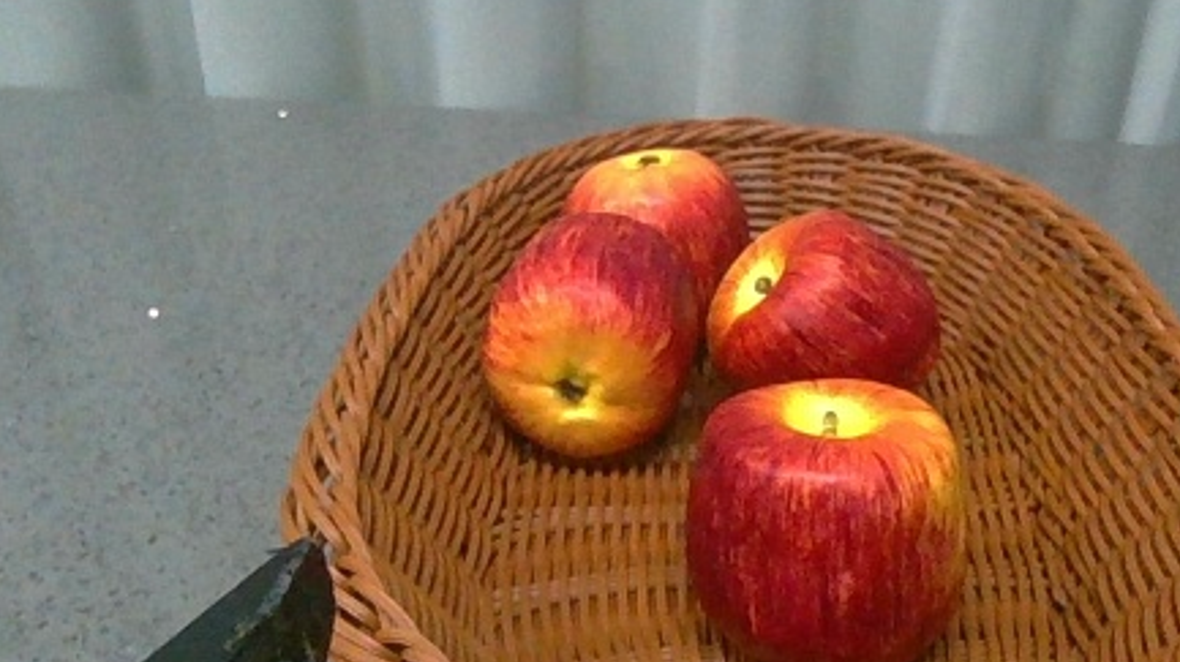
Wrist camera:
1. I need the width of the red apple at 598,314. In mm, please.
approximately 61mm
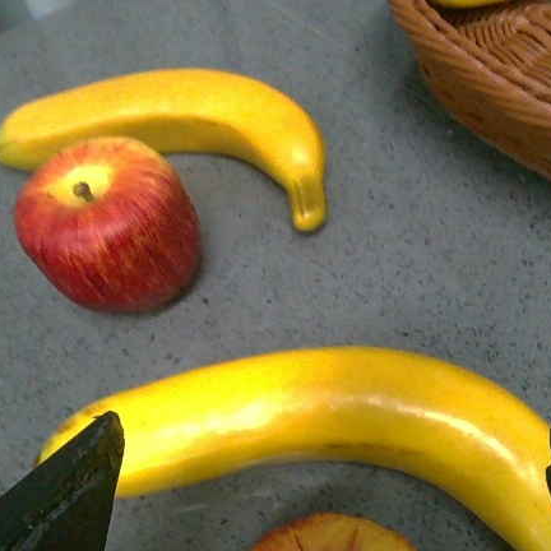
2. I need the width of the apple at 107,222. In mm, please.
approximately 64mm
